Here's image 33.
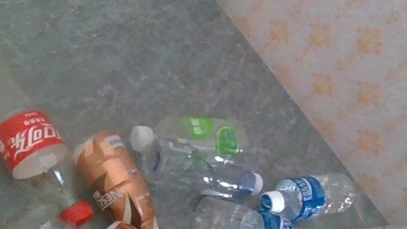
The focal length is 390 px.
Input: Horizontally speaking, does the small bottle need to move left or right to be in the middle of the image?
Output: left
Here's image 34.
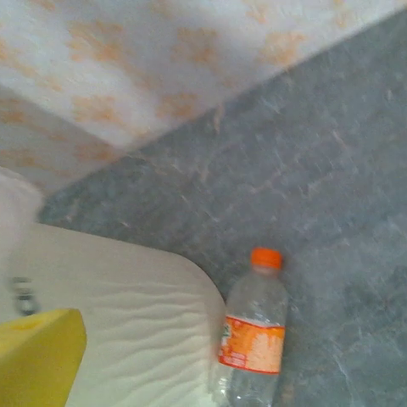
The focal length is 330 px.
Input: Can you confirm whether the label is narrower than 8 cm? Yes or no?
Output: yes
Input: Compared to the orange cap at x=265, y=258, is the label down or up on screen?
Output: down
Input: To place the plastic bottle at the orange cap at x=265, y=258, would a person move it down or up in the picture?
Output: up
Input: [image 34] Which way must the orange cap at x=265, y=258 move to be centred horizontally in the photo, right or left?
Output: left
